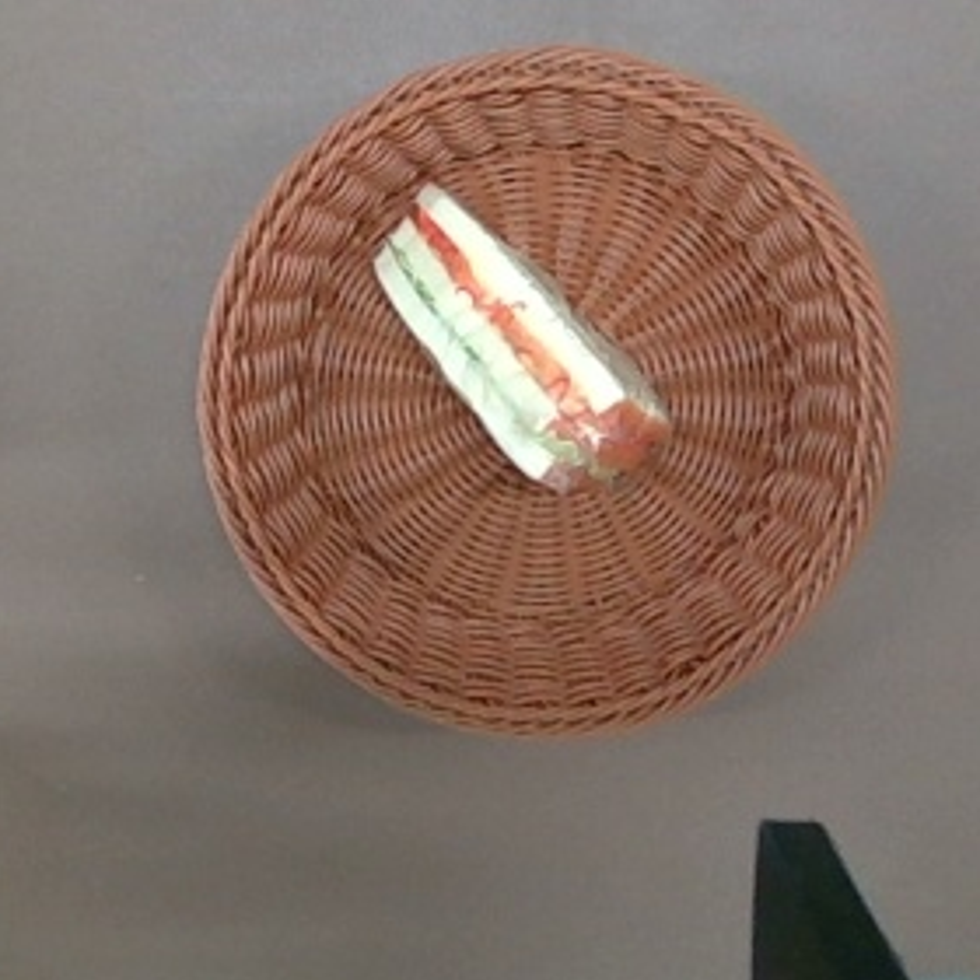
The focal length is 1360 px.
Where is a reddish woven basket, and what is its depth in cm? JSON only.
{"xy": [495, 600], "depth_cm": 62.5}
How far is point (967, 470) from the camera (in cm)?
62.8
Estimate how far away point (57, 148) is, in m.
0.616
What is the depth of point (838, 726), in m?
0.645
